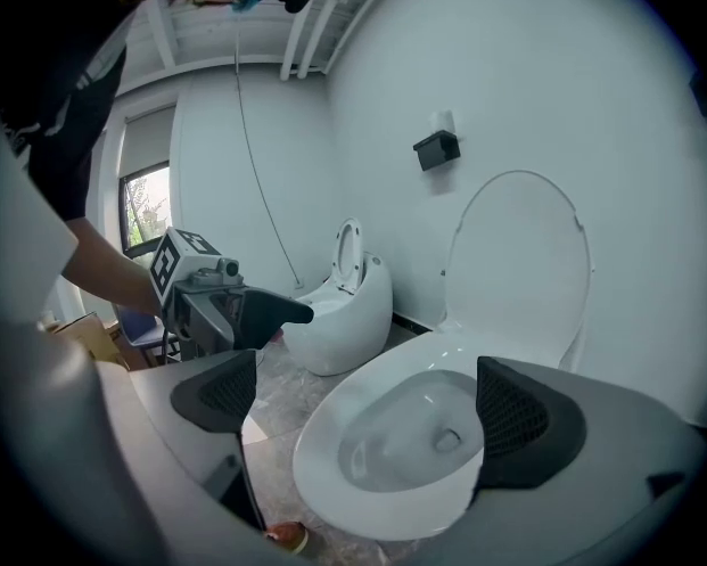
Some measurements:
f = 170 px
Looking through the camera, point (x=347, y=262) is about 1.01 metres away.
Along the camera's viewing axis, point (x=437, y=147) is 0.54 metres out.
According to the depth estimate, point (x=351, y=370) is 0.91 metres from the camera.
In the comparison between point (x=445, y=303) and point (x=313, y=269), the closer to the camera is point (x=445, y=303).
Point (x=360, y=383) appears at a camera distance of 0.33 metres.
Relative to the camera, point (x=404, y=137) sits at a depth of 0.76 metres.
